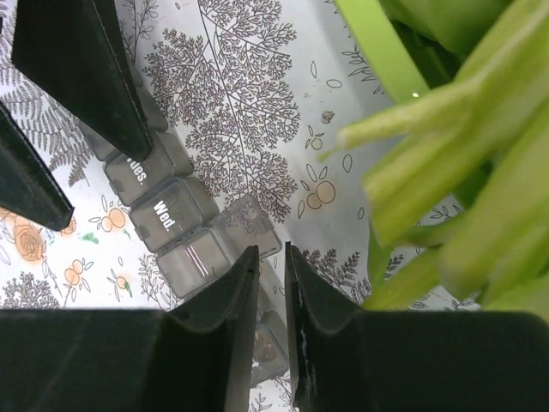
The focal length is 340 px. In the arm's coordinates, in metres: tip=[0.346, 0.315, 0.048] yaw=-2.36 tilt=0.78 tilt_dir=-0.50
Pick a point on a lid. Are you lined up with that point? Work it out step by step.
Lid: at (165, 215)
Going straight down, the gripper lands at: (289, 238)
Offset right in the image ≈ -0.060 m
Offset up in the image ≈ 0.013 m
Image right, in the arm's axes = (cos(yaw), sin(yaw)) = (cos(-2.36), sin(-2.36)) = (-0.710, -0.704)
Image up, in the arm's axes = (-sin(yaw), cos(yaw)) = (0.704, -0.710)
Move = offset right × image right + offset up × image up = -0.060 × (-0.710, -0.704) + 0.013 × (0.704, -0.710) = (0.052, 0.033) m
Goal = tip + move = (0.346, 0.315) + (0.052, 0.033) = (0.398, 0.348) m
Distance to move = √(0.052² + 0.033²) = 0.062 m
Lined up (within 0.02 m)? 0.062 ≥ 0.02, so no
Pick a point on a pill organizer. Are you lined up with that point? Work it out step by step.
Pill organizer: at (132, 178)
Going straight down, the gripper lands at: (289, 238)
Offset right in the image ≈ -0.079 m
Offset up in the image ≈ 0.032 m
Image right, in the arm's axes = (cos(yaw), sin(yaw)) = (cos(-2.36), sin(-2.36)) = (-0.710, -0.704)
Image up, in the arm's axes = (-sin(yaw), cos(yaw)) = (0.704, -0.710)
Move = offset right × image right + offset up × image up = -0.079 × (-0.710, -0.704) + 0.032 × (0.704, -0.710) = (0.079, 0.033) m
Goal = tip + move = (0.346, 0.315) + (0.079, 0.033) = (0.425, 0.348) m
Distance to move = √(0.079² + 0.033²) = 0.086 m
Lined up (within 0.02 m)? 0.086 ≥ 0.02, so no
